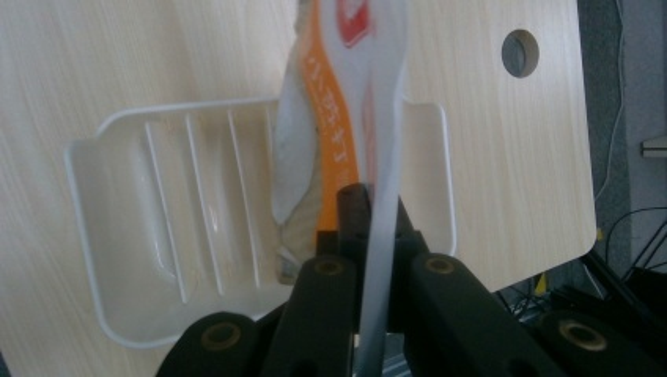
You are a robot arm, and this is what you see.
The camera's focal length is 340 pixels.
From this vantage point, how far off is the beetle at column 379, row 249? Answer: No beetle in this image.
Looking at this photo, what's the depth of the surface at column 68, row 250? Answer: 0.264 m.
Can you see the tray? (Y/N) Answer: Y.
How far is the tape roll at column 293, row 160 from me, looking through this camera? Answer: Not visible.
